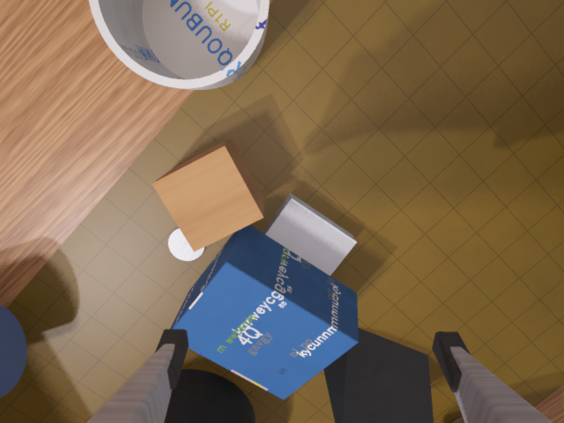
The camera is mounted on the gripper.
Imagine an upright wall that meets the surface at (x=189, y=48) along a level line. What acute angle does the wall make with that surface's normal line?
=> about 0 degrees
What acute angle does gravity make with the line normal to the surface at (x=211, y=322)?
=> about 18 degrees
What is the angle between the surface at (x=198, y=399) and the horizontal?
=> about 90 degrees
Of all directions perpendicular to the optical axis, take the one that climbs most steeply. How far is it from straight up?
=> about 74 degrees
